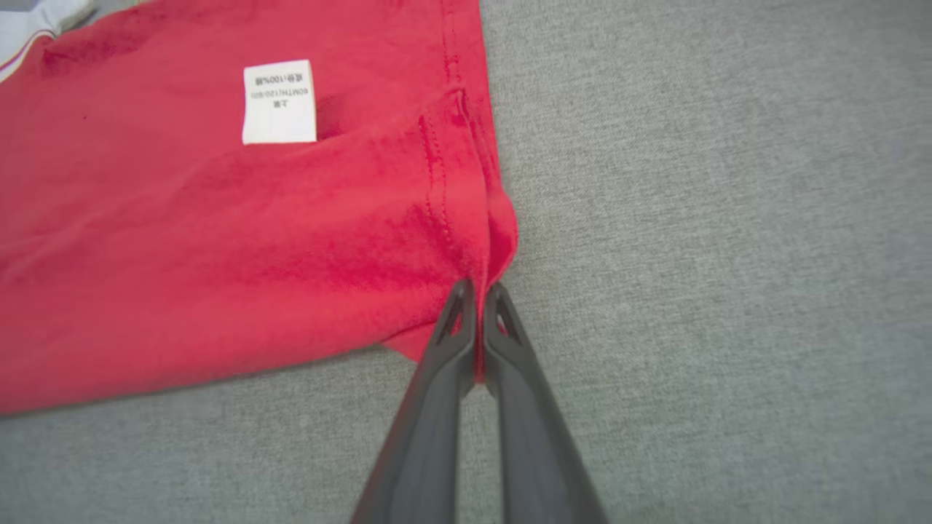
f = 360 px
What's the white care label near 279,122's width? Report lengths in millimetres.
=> 27 mm.
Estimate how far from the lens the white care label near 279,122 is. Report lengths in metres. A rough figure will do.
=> 0.13 m.
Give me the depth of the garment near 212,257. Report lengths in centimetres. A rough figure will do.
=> 13 cm.
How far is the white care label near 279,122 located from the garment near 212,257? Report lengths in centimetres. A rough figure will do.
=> 6 cm.
